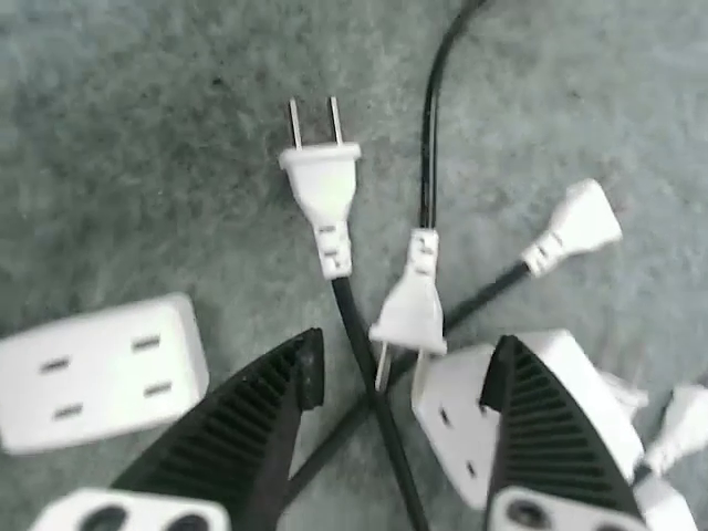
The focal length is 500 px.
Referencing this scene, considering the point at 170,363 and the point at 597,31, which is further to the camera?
the point at 597,31

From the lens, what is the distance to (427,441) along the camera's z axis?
185 millimetres

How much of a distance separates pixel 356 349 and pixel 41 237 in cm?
10.1

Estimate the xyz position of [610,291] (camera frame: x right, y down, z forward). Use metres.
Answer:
(0.108, 0.013, 0.208)

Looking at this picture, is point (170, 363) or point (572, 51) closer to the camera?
point (170, 363)

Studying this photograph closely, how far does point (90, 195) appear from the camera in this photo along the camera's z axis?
14.7 centimetres

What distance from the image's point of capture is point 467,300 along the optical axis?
187 mm

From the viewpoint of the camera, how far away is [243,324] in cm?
16.3

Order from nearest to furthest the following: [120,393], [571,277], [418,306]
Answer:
1. [120,393]
2. [418,306]
3. [571,277]

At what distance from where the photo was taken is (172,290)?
0.510 feet

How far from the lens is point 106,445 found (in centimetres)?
15.3

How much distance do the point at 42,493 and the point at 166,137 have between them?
11.2cm

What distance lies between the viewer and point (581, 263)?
0.20 metres

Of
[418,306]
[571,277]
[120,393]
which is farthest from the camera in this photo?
[571,277]

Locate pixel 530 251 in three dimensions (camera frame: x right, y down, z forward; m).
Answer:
(0.069, -0.003, 0.190)

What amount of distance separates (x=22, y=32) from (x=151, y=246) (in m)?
0.07

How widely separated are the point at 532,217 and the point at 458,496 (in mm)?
110

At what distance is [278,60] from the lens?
0.16 meters

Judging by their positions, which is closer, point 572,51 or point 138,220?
point 138,220

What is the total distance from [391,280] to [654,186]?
12.5 cm

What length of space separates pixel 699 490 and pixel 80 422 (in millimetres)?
265

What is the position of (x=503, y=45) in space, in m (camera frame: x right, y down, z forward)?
(0.057, -0.079, 0.186)

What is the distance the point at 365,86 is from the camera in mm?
170
